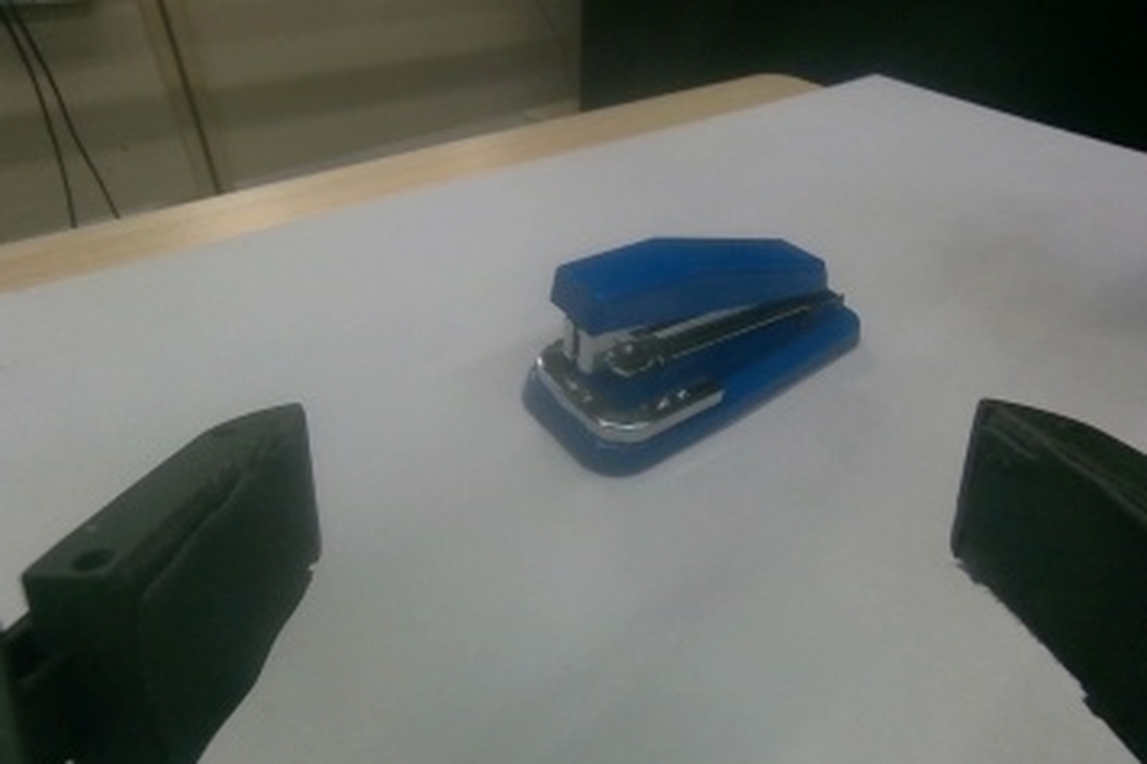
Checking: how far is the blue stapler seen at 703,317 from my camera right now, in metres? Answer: 0.242m
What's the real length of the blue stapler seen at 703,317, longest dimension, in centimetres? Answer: 11.6cm
